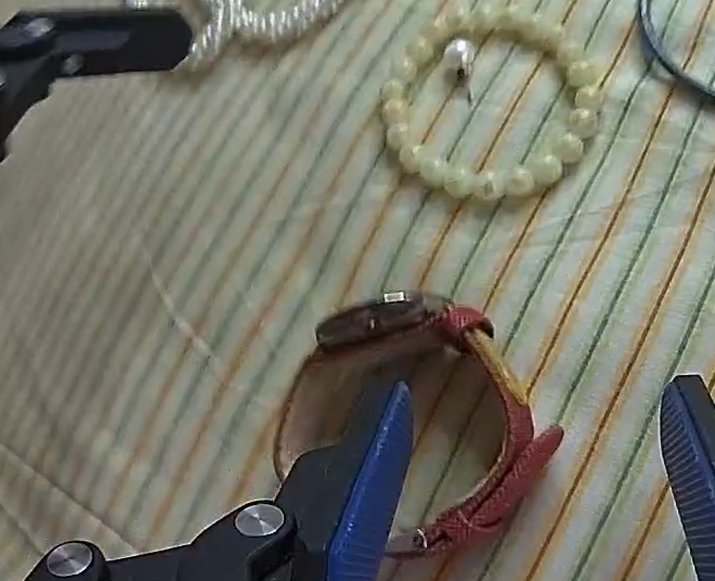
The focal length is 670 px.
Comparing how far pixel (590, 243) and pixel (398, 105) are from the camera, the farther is pixel (398, 105).
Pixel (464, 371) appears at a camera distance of 15.3 cm.
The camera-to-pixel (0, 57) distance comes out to 13.3 cm.
